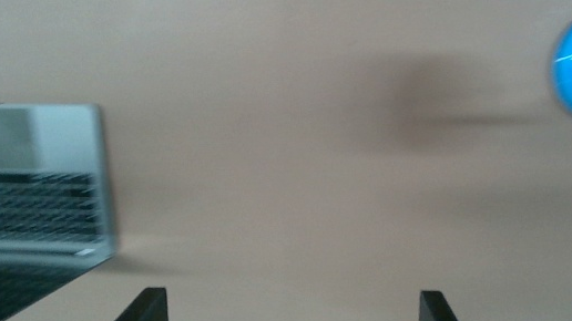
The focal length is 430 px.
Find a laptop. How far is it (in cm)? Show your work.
Location: (40, 207)
Edge pixels: (41, 104), (41, 297)
Size in pixels = 297 − 104 = 193 px
Real size ≈ 24.0 cm
Distance = focal length × real size / size in pixels = 430 × 24.0 / 193 = 53.5 cm
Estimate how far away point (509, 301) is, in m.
0.582
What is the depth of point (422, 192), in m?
0.553
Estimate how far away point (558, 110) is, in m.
0.518
